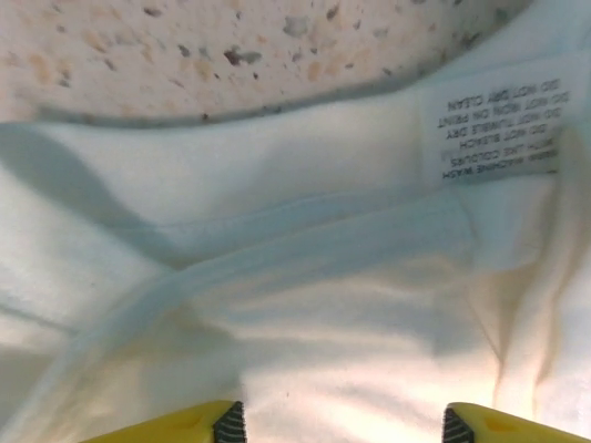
Operator: need distance the white cloth at (272, 263) to the care label at (491, 124)
In mm, please. No need to be exact.
Robot: ~56 mm
Operator: What's the depth to the white cloth (mm)? No need to be exact.
Robot: ~97 mm
Operator: is the care label thinner than 9 mm across
(Y/N)
Robot: N
Operator: Could you estimate how far the care label is from the camera (mm)? No need to be exact.
Robot: ~92 mm
